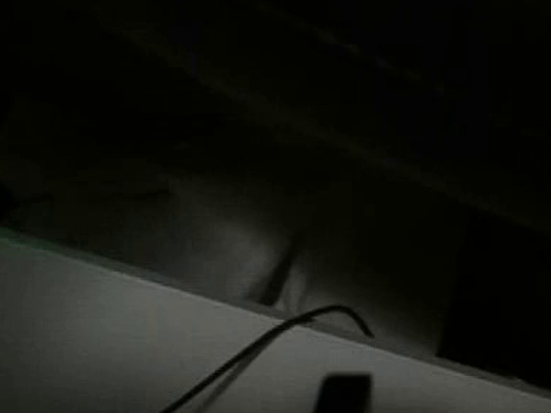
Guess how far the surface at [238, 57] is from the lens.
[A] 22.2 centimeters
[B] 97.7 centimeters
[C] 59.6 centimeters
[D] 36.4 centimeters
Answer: A
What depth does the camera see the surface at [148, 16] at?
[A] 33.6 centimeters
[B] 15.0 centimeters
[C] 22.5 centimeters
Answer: C
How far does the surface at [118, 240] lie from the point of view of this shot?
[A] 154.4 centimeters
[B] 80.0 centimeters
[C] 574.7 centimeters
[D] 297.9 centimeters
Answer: B
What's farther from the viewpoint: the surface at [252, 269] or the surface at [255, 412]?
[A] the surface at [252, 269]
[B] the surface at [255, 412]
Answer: A
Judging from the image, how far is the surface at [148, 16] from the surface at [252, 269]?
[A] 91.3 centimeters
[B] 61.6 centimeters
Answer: B
